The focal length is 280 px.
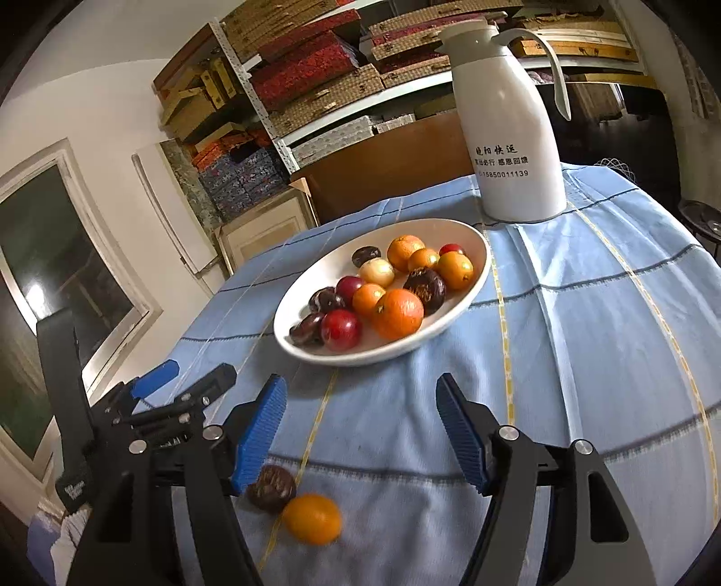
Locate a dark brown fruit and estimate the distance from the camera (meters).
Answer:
(271, 488), 0.162 meters

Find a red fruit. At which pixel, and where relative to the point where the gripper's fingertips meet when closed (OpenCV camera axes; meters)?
(341, 329), offset (-0.020, -0.016, 0.119)

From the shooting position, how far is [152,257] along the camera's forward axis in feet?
3.648

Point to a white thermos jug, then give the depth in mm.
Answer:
[509, 131], 260 mm

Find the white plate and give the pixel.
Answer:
[478, 239]

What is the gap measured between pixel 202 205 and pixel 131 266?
584 mm

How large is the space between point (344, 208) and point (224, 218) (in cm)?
86.0

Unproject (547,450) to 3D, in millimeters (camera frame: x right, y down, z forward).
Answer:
(61, 47, 67)

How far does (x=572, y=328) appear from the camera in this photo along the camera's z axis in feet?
0.590

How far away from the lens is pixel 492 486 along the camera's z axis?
6.0 cm

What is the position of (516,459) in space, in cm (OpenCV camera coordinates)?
(4.3, 4.3, 6.1)

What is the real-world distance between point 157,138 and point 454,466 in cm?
190.0

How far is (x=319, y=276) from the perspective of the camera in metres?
0.400

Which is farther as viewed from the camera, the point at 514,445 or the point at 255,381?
the point at 255,381

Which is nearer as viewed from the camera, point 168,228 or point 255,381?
point 255,381

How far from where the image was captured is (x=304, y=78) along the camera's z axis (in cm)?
81.7

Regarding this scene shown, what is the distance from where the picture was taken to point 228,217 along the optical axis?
1.497 meters

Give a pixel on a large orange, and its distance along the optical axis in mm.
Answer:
[398,313], 225 mm

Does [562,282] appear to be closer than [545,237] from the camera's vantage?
Yes

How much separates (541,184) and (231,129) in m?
1.620

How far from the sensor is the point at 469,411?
8.7cm

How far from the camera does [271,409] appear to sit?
102 millimetres
